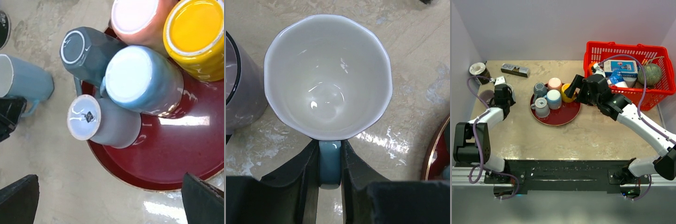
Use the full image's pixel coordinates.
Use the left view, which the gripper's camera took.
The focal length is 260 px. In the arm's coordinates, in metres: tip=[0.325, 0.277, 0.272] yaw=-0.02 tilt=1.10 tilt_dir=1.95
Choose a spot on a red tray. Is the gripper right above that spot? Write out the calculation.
Red tray: at (210, 152)
Where the gripper would land: (217, 175)
Gap right in the picture ≈ -0.014 m
Gap up in the picture ≈ 0.032 m
Picture right, in the arm's axes = (cos(yaw), sin(yaw)) = (cos(-0.02), sin(-0.02)) = (1.000, -0.020)
Picture up, in the arm's axes = (-sin(yaw), cos(yaw)) = (0.020, 1.000)
Move = gap right × picture right + gap up × picture up = -0.014 × (1.000, -0.020) + 0.032 × (0.020, 1.000) = (-0.013, 0.032) m
Target = tip + move = (0.325, 0.277) + (-0.013, 0.032) = (0.312, 0.309) m
Length of the move = √((-0.013)² + 0.032²) = 0.035 m
Lined up (within 0.02 m)? 0.035 ≥ 0.02, so no
